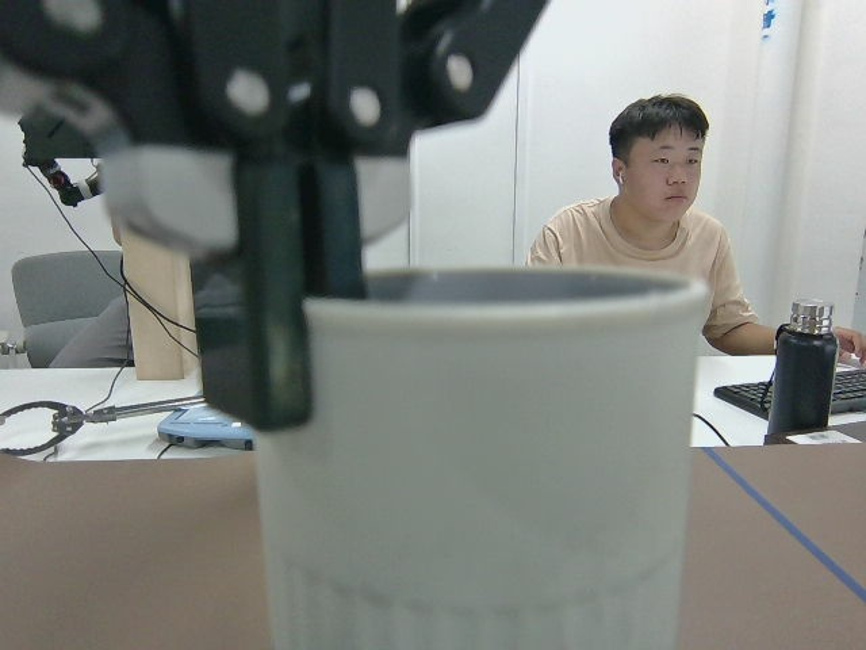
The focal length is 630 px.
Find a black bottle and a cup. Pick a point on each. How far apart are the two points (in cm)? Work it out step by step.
Black bottle: pixel (807, 345), depth: about 80.9 cm
Cup: pixel (479, 493), depth: about 11.6 cm
Offset in the image plane: about 47.4 cm
Depth offset = 80.9 - 11.6 = 69.3 cm
Straight-line distance = sqrt(offset in the image plane^2 + depth offset^2) = sqrt(47.4^2 + 69.3^2) = 84.0 cm
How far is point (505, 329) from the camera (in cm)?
11.3
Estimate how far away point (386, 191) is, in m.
0.125
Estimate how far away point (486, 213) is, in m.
2.494
